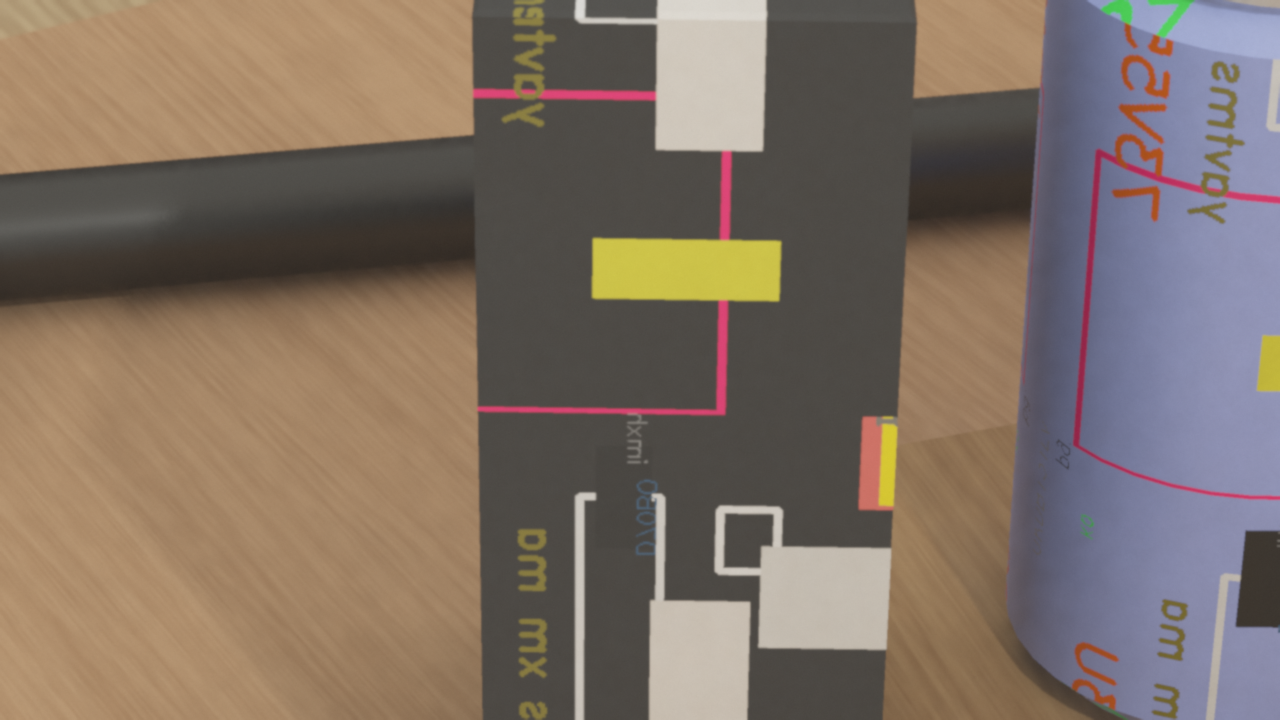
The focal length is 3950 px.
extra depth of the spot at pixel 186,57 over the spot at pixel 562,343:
0.315 m
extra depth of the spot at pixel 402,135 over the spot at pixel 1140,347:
0.220 m
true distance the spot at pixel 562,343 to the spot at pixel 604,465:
0.021 m
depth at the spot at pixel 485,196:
0.540 m
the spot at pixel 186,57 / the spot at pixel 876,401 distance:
0.346 m
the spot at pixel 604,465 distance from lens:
0.563 m
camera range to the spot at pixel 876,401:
0.557 m
